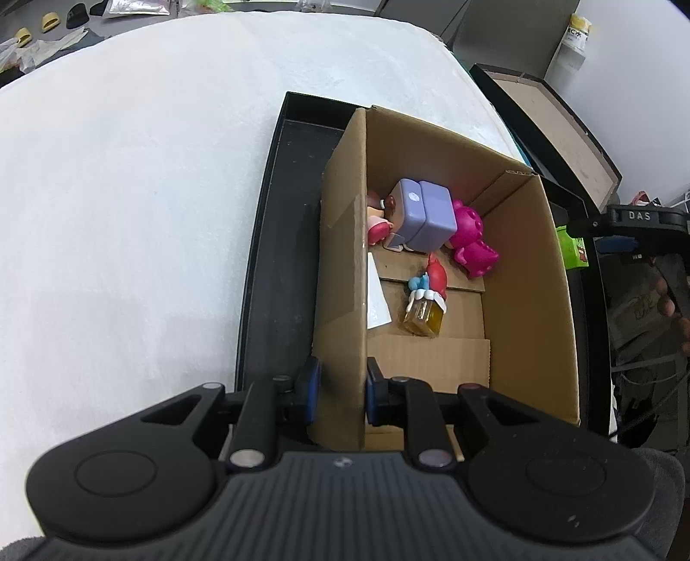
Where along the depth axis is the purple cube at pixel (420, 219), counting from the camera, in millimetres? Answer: 231 millimetres
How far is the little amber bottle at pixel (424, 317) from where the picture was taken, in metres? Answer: 0.230 metres
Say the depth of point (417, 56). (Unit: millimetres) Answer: 397 millimetres
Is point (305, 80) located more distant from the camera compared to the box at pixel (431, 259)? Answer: yep
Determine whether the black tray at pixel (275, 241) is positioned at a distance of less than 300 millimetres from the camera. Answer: yep
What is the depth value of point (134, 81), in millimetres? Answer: 244 millimetres
